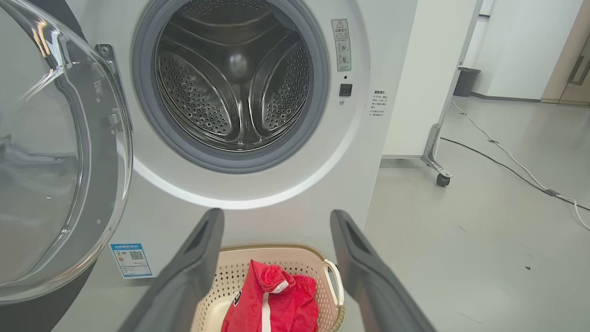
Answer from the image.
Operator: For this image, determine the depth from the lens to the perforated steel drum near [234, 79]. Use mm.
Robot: Around 806 mm
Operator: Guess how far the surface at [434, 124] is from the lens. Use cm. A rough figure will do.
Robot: Around 123 cm
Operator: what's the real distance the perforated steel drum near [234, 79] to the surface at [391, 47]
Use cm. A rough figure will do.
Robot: Around 48 cm
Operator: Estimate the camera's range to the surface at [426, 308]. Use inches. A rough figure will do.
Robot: Around 24 in
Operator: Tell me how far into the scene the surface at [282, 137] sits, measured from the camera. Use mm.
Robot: Around 533 mm
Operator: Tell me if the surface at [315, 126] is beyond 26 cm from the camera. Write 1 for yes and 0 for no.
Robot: 1
